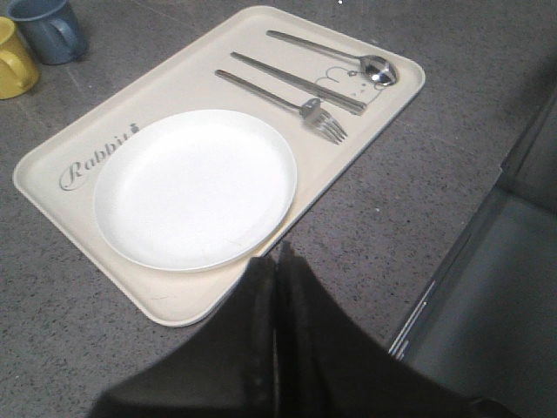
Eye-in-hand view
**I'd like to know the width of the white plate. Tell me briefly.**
The white plate has a width of 18 centimeters.

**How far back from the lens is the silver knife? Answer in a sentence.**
The estimated depth of the silver knife from the camera is 45 centimeters.

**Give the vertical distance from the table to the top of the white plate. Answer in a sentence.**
Measured up from the table, the highest point of the white plate is at 2 centimeters.

